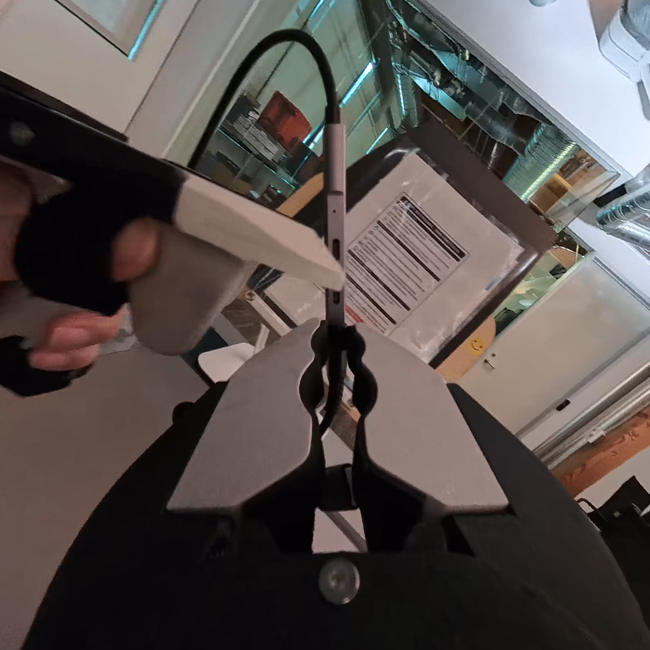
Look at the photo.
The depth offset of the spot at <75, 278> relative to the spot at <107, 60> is -2582mm.
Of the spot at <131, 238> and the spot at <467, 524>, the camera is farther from the spot at <131, 238>.
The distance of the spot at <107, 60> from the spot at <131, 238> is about 3526mm.
